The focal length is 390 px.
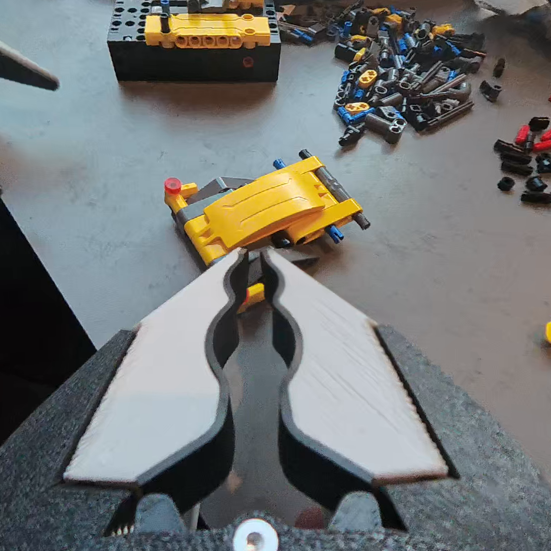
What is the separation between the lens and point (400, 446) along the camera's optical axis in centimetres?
6.8

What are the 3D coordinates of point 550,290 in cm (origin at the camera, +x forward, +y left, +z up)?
(19.2, -13.1, -0.9)

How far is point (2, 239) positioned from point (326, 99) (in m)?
0.278

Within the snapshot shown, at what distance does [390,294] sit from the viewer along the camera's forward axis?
0.183 metres

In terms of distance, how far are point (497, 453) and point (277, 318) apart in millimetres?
60

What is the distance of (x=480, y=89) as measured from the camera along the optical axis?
0.916ft

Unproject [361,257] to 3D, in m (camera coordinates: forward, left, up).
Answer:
(0.194, -0.042, 0.007)

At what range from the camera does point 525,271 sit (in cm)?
19.8

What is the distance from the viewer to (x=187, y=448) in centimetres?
6.5

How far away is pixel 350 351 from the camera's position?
90 mm

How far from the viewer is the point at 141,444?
6.6cm

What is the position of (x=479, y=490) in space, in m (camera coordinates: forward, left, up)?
(0.062, -0.032, -0.035)

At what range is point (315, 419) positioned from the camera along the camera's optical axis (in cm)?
7.3

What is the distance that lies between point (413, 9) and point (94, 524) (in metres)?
0.386

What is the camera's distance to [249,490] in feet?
0.437
